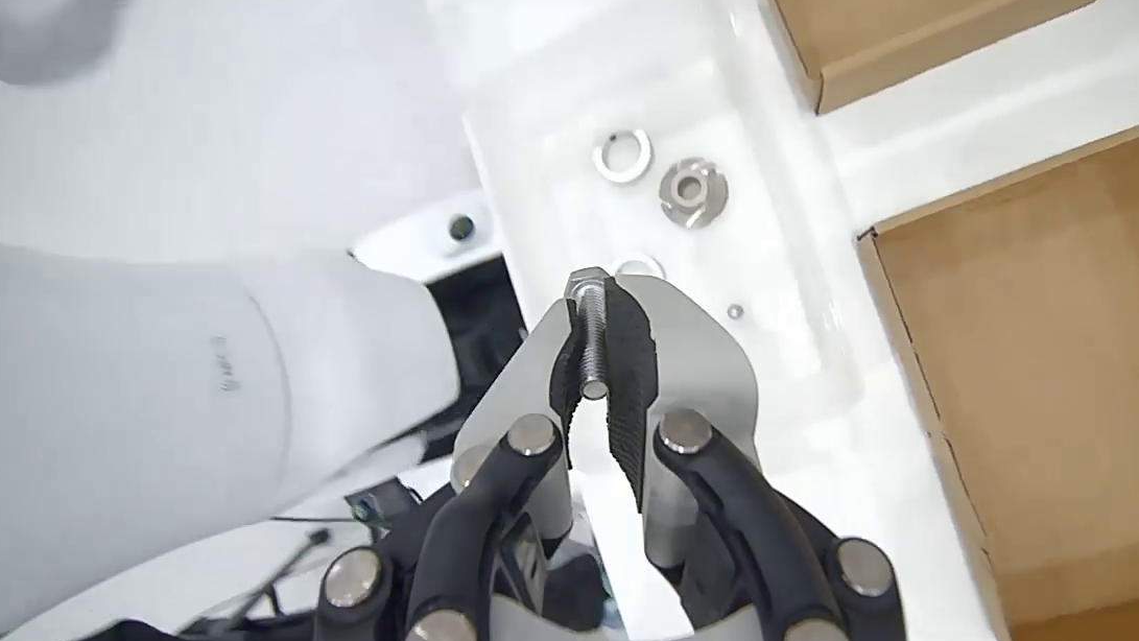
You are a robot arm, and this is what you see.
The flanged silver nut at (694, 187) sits 39.8 cm from the camera.
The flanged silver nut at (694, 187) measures 5.5 cm across.
